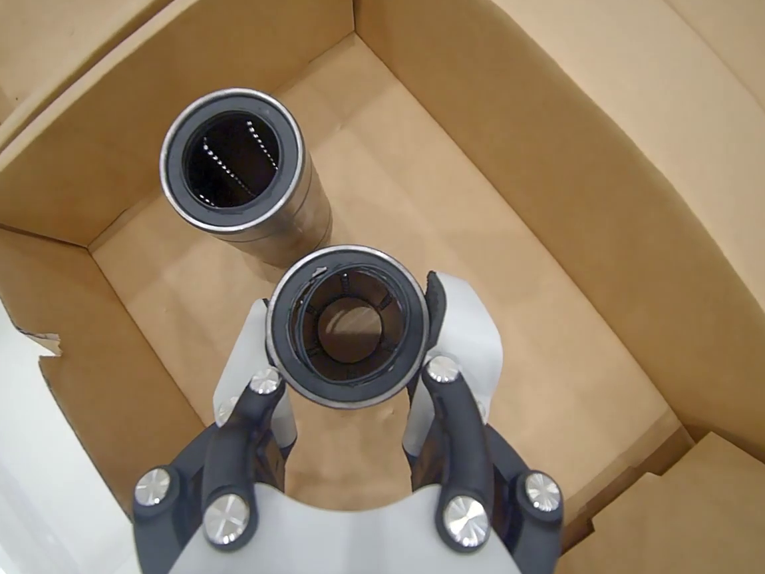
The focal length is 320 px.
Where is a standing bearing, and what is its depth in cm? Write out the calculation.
Location: (232, 222)
Edges: (182, 217), (305, 146)
Size in pixels = sqrt((305 - 182)^2 + (217 - 146)^2) = 142 px
True size ≈ 4.7 cm
Depth = focal length * true size / size in pixels = 320 * 4.7 / 142 = 10.6 cm
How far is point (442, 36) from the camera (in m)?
0.136
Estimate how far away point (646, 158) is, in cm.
10.2
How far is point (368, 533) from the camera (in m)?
0.056
